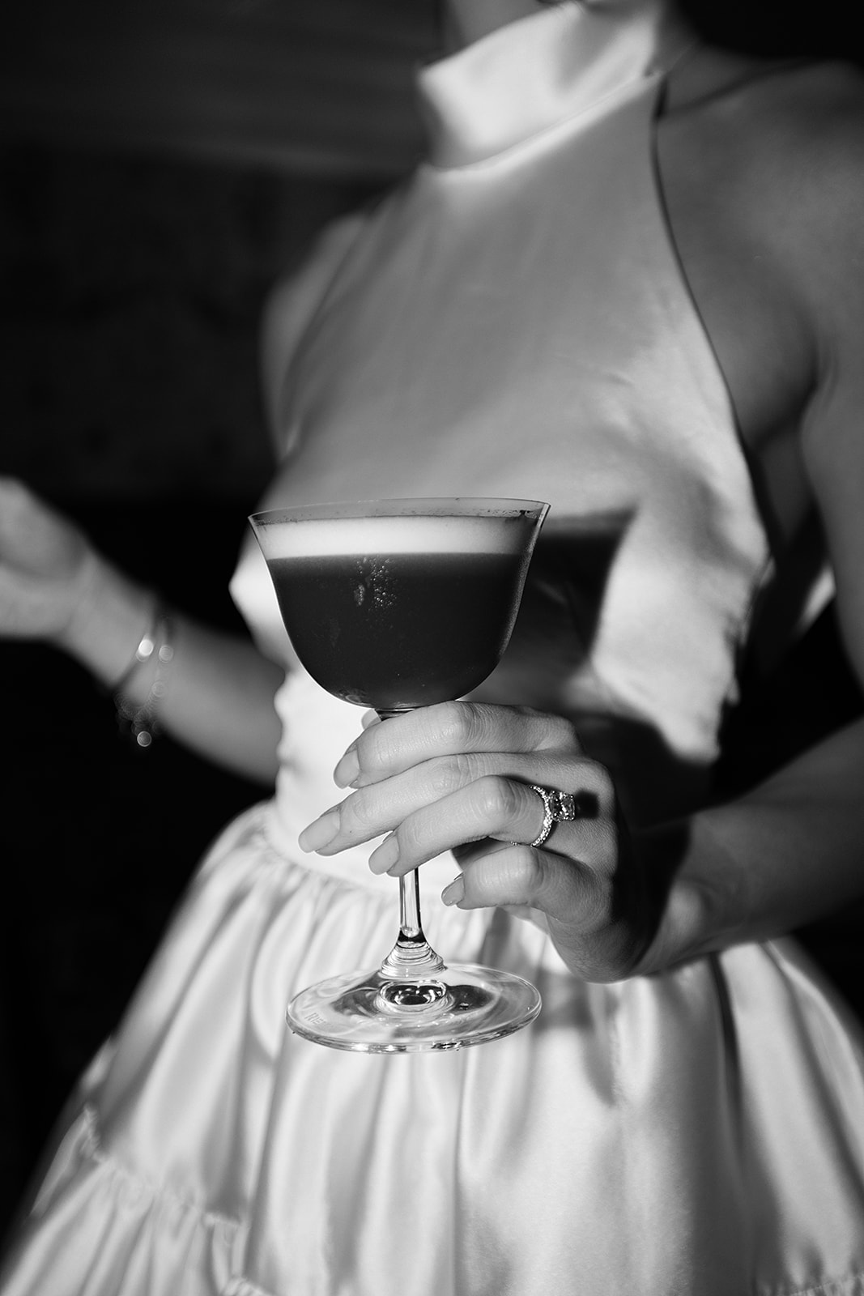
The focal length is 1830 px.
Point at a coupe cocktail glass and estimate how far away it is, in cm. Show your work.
Position in the image: (397, 658)
Edges: (397, 499), (414, 1051)
Size in the image = √((414 − 397)² + (1051 − 499)²) = 552 px
Real size ≈ 15.1 cm
Depth = focal length × real size ÷ size in the image = 1830 × 15.1 ÷ 552 = 50.1 cm
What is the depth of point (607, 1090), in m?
0.532
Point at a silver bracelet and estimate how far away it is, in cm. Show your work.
Position in the image: (149, 706)
Edges: (132, 740), (163, 608)
Size in the image = √((163 − 132)² + (740 − 608)²) = 136 px
Real size ≈ 5.5 cm
Depth = focal length × real size ÷ size in the image = 1830 × 5.5 ÷ 136 = 74.0 cm
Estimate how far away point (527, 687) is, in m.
0.581
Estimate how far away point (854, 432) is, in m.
0.544
